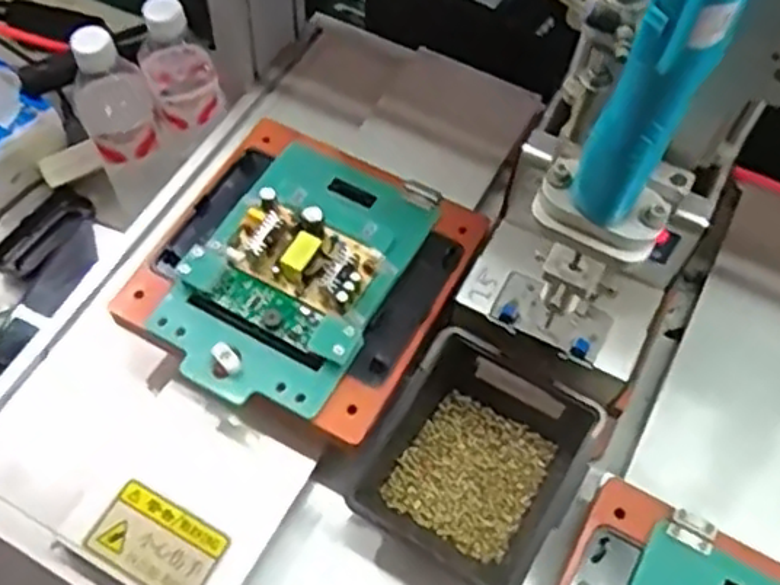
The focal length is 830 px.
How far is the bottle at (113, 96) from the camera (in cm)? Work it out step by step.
Edges: (76, 29), (141, 160)
True span ≈ 12.9 cm
Span in pixels = √((141 − 76)² + (160 − 29)²) = 146 px
Distance = focal length × true span ÷ span in pixels = 830 × 12.9 ÷ 146 = 73.3 cm
